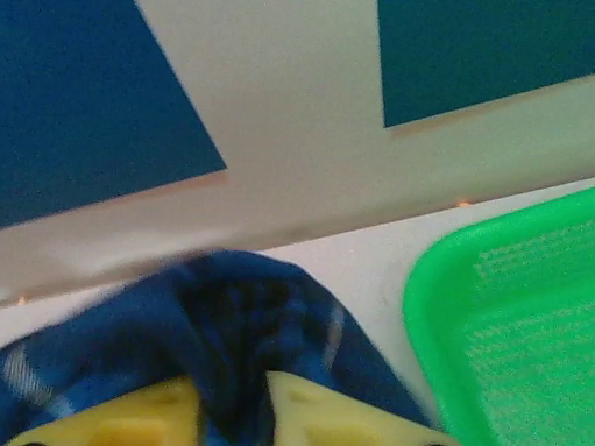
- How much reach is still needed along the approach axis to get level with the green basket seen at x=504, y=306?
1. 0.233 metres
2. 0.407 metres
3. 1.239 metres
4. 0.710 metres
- 1. 0.233 metres
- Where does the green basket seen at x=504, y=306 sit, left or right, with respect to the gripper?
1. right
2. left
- 1. right
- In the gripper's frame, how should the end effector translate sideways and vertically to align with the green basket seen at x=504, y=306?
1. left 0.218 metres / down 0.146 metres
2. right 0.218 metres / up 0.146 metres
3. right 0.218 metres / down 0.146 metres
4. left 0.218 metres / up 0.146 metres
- 3. right 0.218 metres / down 0.146 metres
